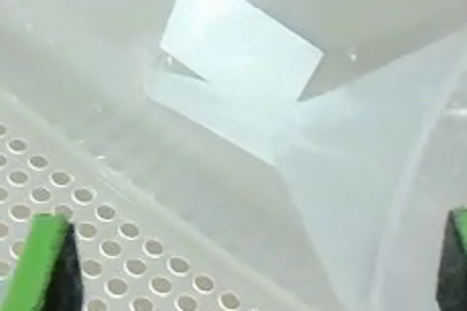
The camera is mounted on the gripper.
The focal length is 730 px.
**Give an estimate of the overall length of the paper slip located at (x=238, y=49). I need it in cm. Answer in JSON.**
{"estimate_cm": 5.1}

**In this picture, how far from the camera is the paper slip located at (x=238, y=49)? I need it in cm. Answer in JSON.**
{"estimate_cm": 23.3}

